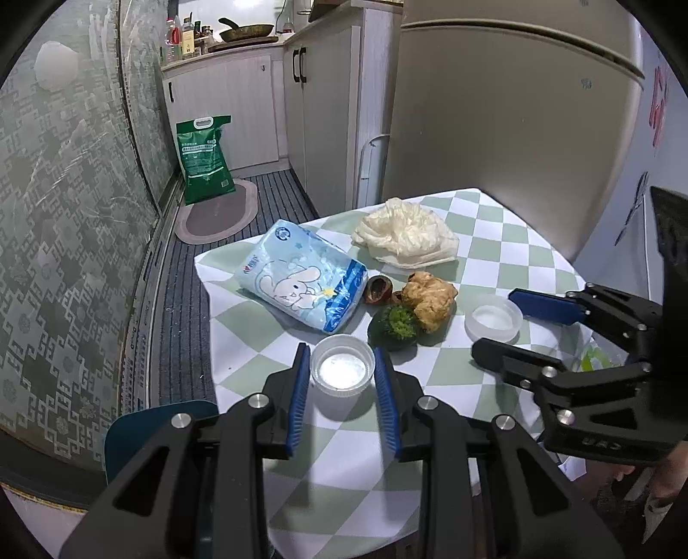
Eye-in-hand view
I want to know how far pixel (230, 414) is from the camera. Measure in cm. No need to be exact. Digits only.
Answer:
7
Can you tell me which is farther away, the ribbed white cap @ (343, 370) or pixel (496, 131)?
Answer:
pixel (496, 131)
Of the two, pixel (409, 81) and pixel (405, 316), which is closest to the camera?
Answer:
pixel (405, 316)
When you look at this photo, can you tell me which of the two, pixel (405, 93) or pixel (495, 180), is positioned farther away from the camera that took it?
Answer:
pixel (405, 93)
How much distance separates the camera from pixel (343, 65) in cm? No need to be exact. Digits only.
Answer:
40
